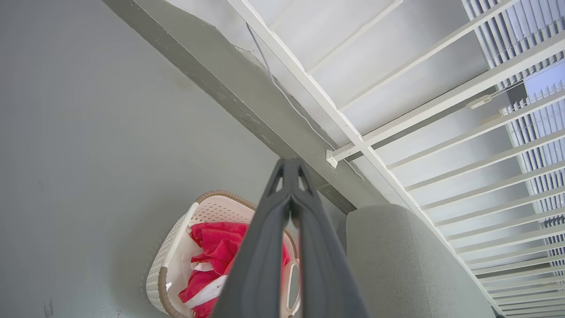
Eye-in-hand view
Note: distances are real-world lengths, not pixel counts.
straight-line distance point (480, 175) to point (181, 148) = 132.4 centimetres.
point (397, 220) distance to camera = 68.8 centimetres.
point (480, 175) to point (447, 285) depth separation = 45.3 centimetres.
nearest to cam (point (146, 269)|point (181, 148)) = Point (146, 269).
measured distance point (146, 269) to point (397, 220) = 69.4 centimetres.
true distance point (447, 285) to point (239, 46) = 108.2 centimetres.
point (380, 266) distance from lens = 61.8 centimetres.
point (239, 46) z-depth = 90.2 centimetres.
